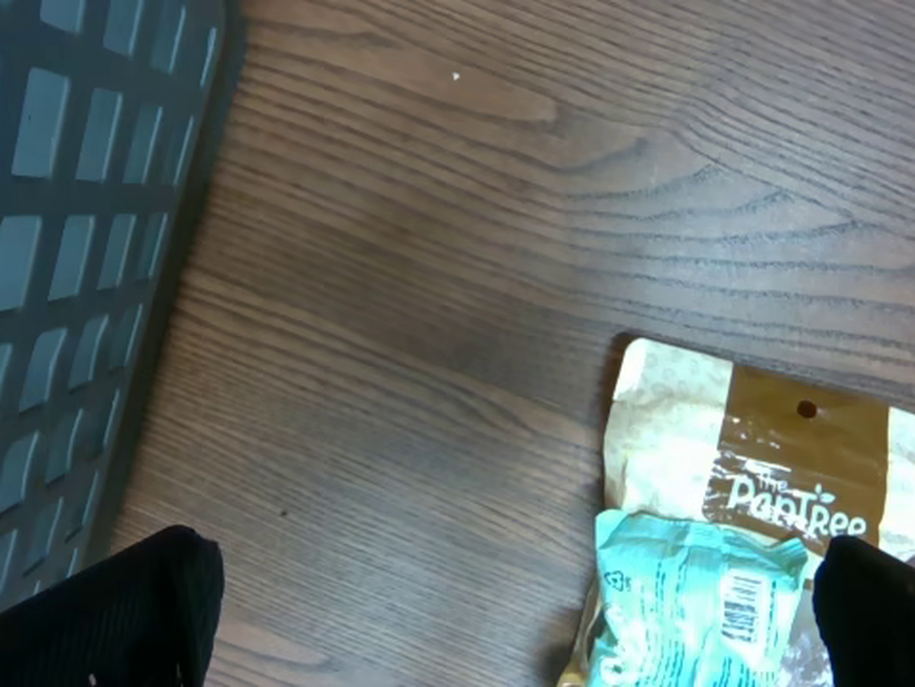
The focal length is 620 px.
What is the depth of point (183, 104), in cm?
20.9
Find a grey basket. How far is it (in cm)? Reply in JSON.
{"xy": [63, 92], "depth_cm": 15.0}
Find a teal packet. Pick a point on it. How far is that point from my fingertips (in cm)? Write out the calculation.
Where the fingertips would meet: at (503, 564), depth ~ 9.5 cm
Teal packet: at (700, 588), depth ~ 23.6 cm
Ahead = object depth - fingertip depth = 23.6 - 9.5 = 14.1 cm
Right of the fingertips ~ 7.4 cm
Down from the fingertips ~ 5.9 cm
Total distance = sqrt(ahead**2 + right**2 + down**2) = sqrt(14.1**2 + 7.4**2 + 5.9**2) = 17.0 cm
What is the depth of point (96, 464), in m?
0.24
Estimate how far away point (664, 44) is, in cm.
24.9
